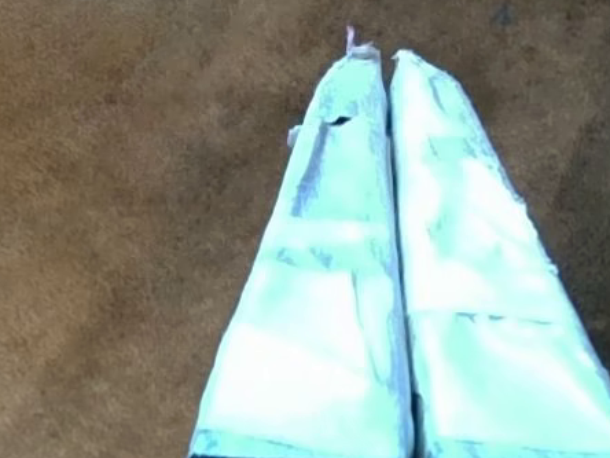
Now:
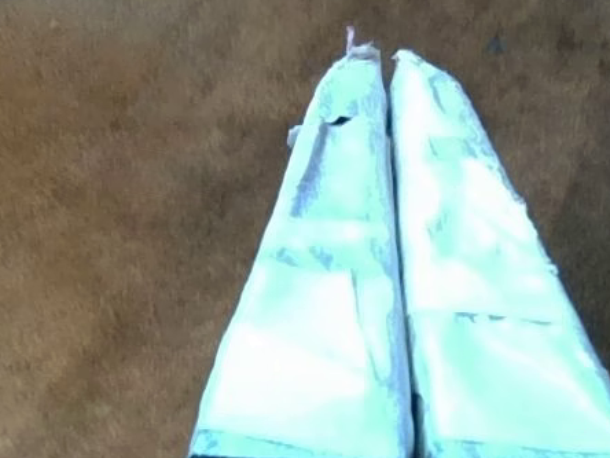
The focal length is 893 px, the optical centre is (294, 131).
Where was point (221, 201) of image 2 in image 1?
[220, 176]
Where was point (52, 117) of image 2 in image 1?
[46, 90]
